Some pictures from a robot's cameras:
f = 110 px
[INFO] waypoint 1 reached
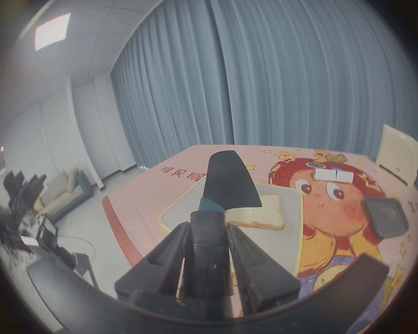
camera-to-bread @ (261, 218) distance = 166 mm
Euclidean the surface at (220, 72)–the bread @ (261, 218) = 1137 mm
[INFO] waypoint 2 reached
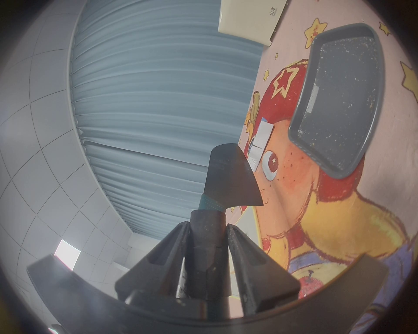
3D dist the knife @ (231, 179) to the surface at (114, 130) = 1450 mm
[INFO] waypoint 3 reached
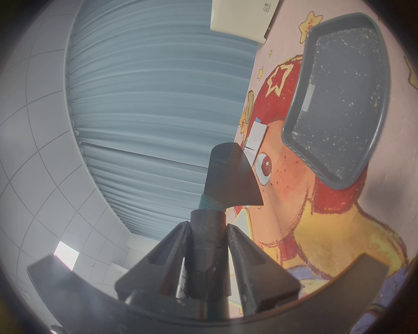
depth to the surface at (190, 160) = 1111 mm
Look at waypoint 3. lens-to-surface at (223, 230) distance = 75 mm
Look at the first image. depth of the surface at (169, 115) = 1422 mm
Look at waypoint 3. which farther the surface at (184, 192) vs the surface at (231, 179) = the surface at (184, 192)
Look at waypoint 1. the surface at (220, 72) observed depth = 824 mm
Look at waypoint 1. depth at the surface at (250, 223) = 163 mm
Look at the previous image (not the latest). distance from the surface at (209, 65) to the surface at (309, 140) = 916 mm
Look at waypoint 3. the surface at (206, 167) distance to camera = 1125 mm
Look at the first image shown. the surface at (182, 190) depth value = 299 mm
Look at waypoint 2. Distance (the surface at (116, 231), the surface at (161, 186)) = 2326 mm
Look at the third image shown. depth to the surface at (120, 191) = 1614 mm
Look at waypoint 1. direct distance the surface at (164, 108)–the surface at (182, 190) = 1518 mm
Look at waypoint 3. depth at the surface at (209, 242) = 66 mm
